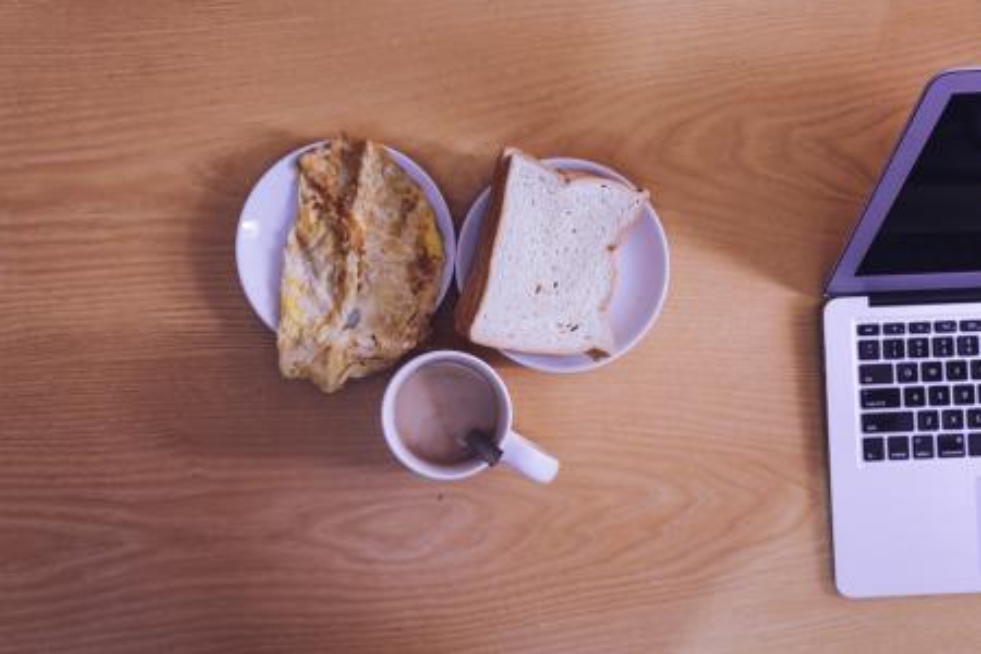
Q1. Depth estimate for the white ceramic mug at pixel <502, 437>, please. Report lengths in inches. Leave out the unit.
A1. 36.7

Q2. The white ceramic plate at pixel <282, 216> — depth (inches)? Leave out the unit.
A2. 38.8

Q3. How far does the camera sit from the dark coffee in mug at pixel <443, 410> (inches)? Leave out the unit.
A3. 38.5

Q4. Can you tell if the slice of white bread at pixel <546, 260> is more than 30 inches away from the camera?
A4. Yes

